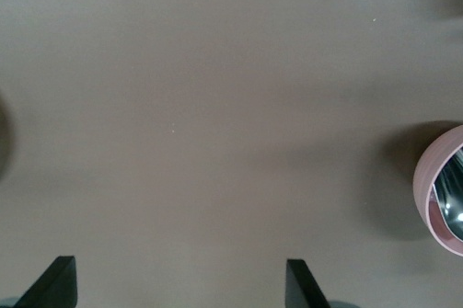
### left/right distance from the fingertips to the pink cup at (441, 150)
A rough figure will do. Don't use digits.
Right by thirty-two centimetres

### Would the hand remain short of the pink cup at (441, 150) following a 10 centimetres forward move along its axis? Write 1 for yes and 0 for no.
1

